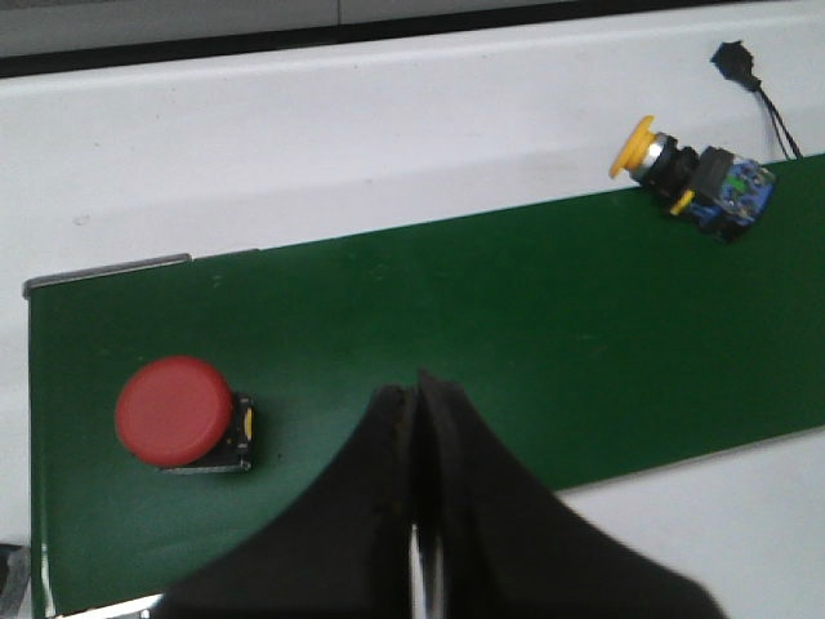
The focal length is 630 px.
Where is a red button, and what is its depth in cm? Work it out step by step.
Location: (173, 413)
Opposite edges: (131, 377), (216, 444)
Apparent span = sqrt((216 - 131)**2 + (444 - 377)**2) = 108 px
Real span ~ 4.0 cm
Distance from the camera = focal length * real span / apparent span = 630 * 4.0 / 108 = 23.3 cm
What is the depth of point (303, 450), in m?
0.288
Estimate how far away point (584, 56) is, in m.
0.473
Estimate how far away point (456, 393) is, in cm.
11.2
